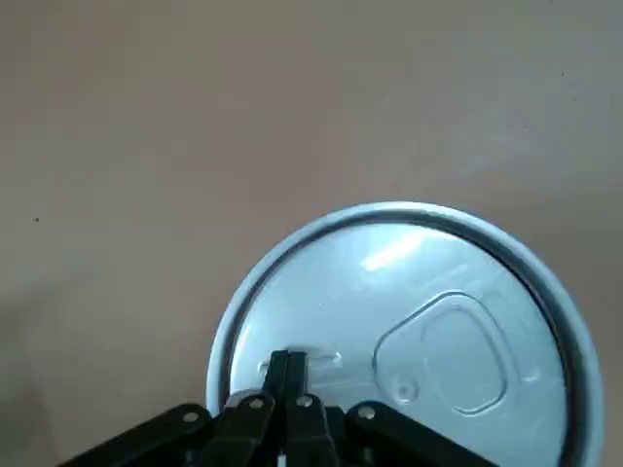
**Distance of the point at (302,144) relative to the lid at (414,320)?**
It's about 26.4 cm.

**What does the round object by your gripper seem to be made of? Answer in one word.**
Metal

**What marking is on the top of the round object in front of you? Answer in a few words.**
A rounded teardrop-shaped outline

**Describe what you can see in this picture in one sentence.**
A black gripper is in front of the round, silvery top of what looks like a can, against a plain beige-brown surface.

